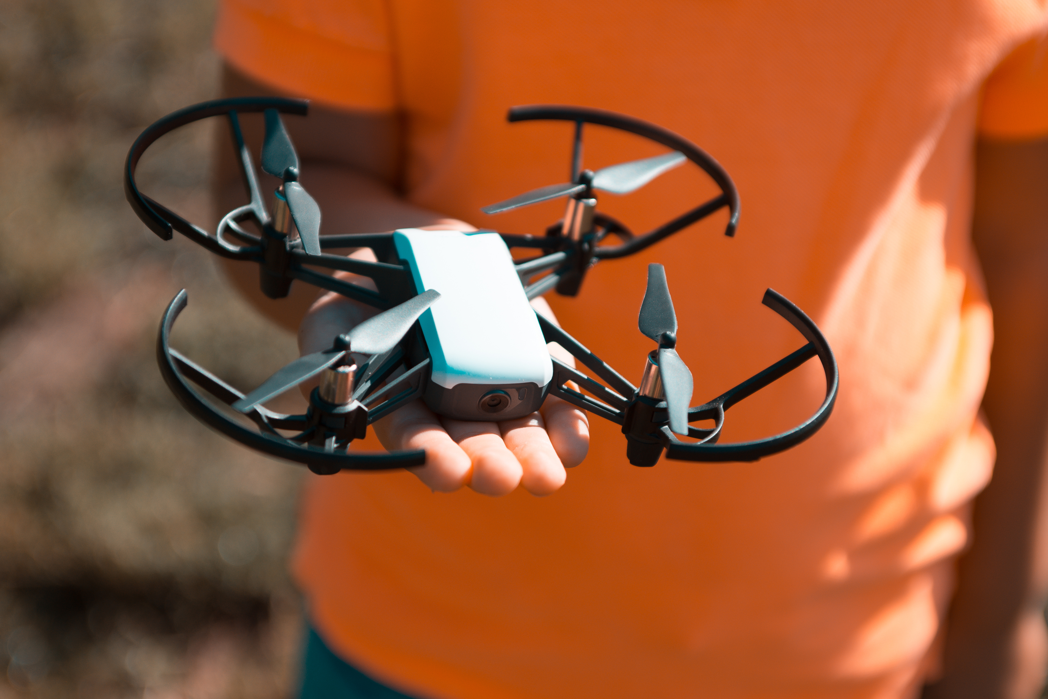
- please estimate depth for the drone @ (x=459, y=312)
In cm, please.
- The depth is 36.2 cm.
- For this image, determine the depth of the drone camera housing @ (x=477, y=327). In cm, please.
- The drone camera housing @ (x=477, y=327) sits about 35.9 cm away.
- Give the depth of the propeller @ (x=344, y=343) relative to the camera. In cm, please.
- Around 33.6 cm.
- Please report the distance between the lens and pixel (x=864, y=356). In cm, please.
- Roughly 48.3 cm from the viewpoint.
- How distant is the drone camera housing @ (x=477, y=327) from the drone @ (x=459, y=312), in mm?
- approx 7 mm
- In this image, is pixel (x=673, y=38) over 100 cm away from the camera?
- no
